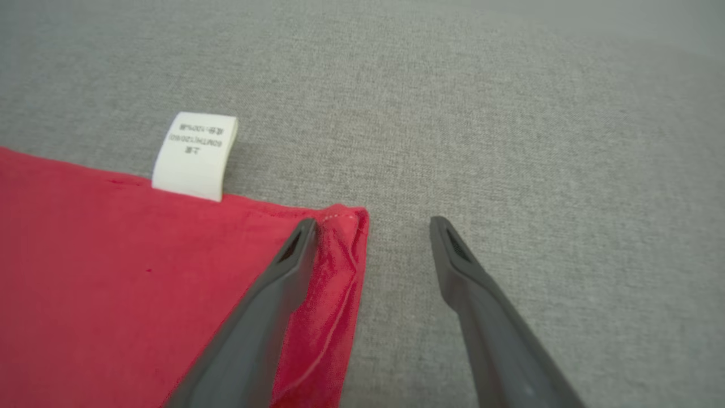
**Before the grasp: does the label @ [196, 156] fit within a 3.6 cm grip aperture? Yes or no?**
yes

